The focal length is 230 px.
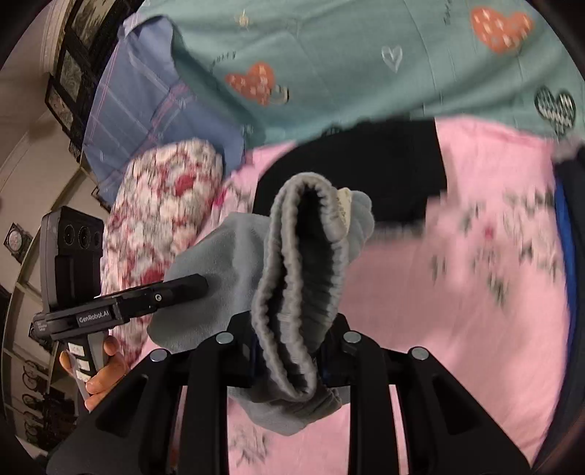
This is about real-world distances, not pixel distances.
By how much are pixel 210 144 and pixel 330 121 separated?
0.356 meters

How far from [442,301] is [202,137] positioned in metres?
0.727

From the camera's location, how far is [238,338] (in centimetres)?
7.9

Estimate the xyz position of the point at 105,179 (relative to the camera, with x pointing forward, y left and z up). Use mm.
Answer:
(1022, 1165, 374)

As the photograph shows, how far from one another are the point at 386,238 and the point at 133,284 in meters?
0.577

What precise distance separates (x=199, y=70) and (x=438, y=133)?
0.598 metres

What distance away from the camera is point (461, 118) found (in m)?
0.305

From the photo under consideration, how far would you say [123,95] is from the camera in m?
0.523

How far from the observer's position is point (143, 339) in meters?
0.458

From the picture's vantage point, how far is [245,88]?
19.12 inches

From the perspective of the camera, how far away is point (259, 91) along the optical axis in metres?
0.483

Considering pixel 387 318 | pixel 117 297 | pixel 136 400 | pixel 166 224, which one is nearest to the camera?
pixel 136 400

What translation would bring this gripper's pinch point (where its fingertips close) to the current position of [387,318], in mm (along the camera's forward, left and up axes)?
(136, -129, -69)

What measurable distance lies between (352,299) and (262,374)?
253 mm

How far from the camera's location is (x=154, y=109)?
1.906 ft

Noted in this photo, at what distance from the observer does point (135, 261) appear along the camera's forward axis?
19.11 inches

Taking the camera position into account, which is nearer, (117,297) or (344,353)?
(344,353)

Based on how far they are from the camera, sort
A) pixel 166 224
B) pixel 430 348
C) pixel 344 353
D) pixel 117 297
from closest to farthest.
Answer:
pixel 344 353
pixel 117 297
pixel 430 348
pixel 166 224

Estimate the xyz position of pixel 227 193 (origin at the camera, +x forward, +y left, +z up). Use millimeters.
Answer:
(603, 173, 128)

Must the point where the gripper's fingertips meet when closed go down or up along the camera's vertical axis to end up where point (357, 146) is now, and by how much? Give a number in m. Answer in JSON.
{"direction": "up", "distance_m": 0.169}

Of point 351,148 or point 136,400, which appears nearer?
point 136,400

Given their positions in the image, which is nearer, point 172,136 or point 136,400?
point 136,400

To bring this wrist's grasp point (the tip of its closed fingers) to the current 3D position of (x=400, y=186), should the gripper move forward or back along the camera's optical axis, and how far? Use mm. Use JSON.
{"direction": "forward", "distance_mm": 103}

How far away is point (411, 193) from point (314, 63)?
0.362m

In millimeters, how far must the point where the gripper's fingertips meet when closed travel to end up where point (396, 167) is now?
209

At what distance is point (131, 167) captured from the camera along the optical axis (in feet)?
2.192

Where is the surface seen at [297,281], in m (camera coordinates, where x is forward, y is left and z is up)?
(0.077, -0.003, -0.015)
